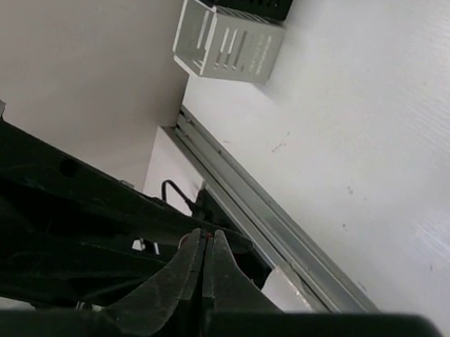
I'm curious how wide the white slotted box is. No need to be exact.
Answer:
Best guess: 81 mm.
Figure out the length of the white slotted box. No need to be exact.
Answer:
It's 130 mm long.
